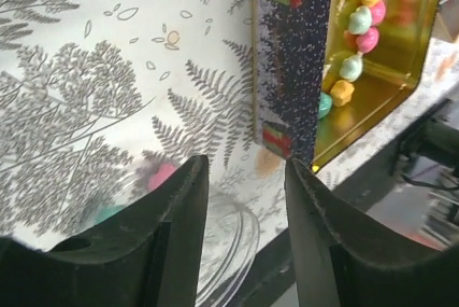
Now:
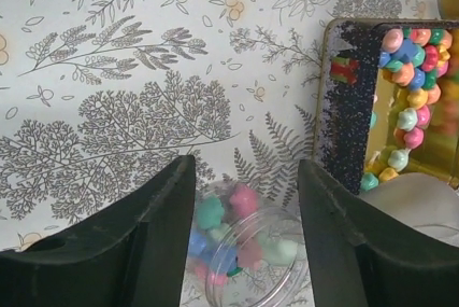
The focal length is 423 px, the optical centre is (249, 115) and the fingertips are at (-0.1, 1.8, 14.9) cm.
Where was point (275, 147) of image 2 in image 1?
[206, 98]
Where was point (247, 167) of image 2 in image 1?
[174, 133]
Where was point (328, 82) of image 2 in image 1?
[263, 3]
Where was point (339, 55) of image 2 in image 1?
out of view
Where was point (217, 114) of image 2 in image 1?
[117, 85]
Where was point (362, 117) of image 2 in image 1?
[314, 52]
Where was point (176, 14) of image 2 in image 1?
out of view
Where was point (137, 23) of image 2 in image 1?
out of view
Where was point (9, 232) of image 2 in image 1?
out of view
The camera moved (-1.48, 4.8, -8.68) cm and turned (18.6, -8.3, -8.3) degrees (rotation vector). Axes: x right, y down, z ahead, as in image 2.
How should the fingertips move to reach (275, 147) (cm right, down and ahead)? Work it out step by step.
Match in image 1: (206, 98)
Lens distortion: small
With the camera's turn undone = (206, 98) rotated by (-18.6, 8.3, 8.3) degrees = (260, 236)
Disparity in y = 236 - 147 = 89 px
Pixels from centre = 236 - 115 = 121 px
Depth = (focal length * move down - pixels from centre * move ahead) / disparity = (423 * 4.8 - 121 * (-8.68)) / 89 = (2030.4 - (-1050.28)) / 89 = 3080.68 / 89 = 34.6 cm
Right of the camera = (x - centre x) * depth / focal length = (275 - 249) * 34.6 / 423 = 2.1 cm
Down from the camera = (y - centre y) * depth / focal length = (147 - 115) * 34.6 / 423 = 2.6 cm
From the fingertips = (right, down, depth) - fingertips = (2.1, 2.6, 34.6) - (-0.1, 1.8, 14.9) = (2.2, 0.8, 19.7) cm
Between the fingers? no
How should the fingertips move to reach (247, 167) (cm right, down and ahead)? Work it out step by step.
Match in image 1: (174, 133)
Lens distortion: small
With the camera's turn undone = (174, 133) rotated by (-18.6, 8.3, 8.3) degrees = (221, 268)
Disparity in y = 268 - 167 = 101 px
Pixels from centre = 268 - 115 = 153 px
Depth = (focal length * move down - pixels from centre * move ahead) / disparity = (423 * 4.8 - 153 * (-8.68)) / 101 = (2030.4 - (-1328.04)) / 101 = 3358.44 / 101 = 33.3 cm
Right of the camera = (x - centre x) * depth / focal length = (247 - 249) * 33.3 / 423 = -0.2 cm
Down from the camera = (y - centre y) * depth / focal length = (167 - 115) * 33.3 / 423 = 4.1 cm
From the fingertips = (right, down, depth) - fingertips = (-0.2, 4.1, 33.3) - (-0.1, 1.8, 14.9) = (-0.1, 2.3, 18.4) cm
Between the fingers? no
